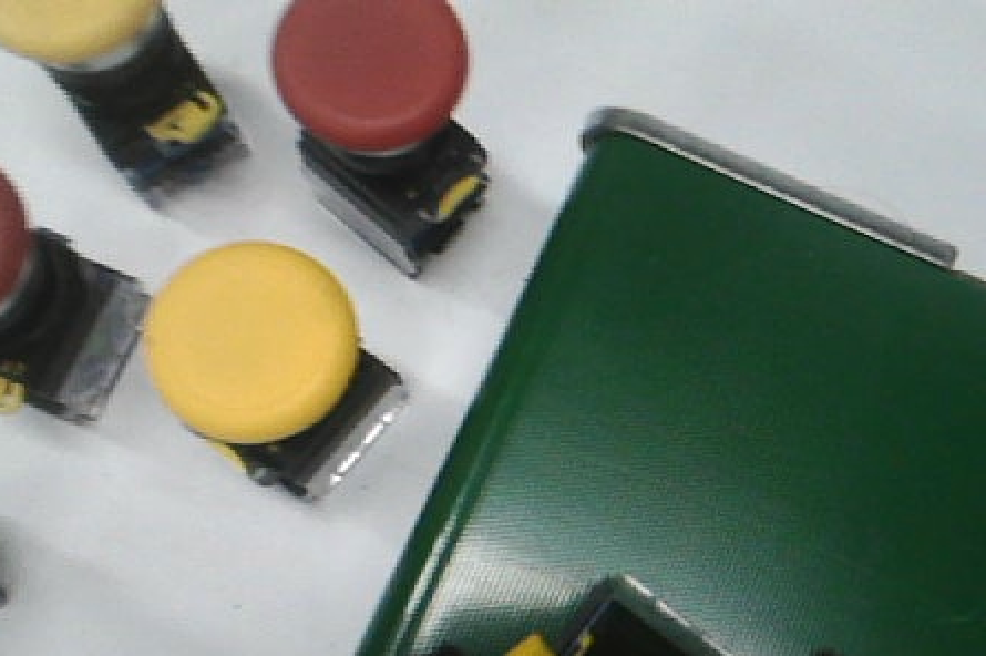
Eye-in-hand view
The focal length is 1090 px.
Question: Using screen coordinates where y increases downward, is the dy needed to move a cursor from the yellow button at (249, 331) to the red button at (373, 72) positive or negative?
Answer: negative

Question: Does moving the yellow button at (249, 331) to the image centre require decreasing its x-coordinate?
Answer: no

